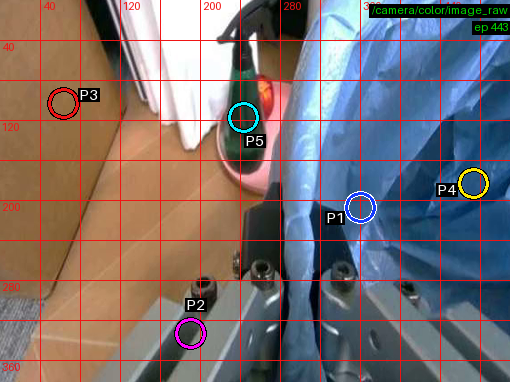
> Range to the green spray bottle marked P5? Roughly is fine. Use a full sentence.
In this image, the depth of the green spray bottle marked P5 is roughly 19in.
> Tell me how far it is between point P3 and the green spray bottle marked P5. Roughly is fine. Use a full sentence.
The direct distance between point P3 and the green spray bottle marked P5 works out to 11in.
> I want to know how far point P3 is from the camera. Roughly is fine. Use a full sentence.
Seen from the camera, point P3 lies at a depth of 19in.
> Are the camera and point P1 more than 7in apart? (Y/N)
Y.
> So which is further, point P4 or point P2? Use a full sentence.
Of point P4 and point P2, the one sitting further away is point P4.
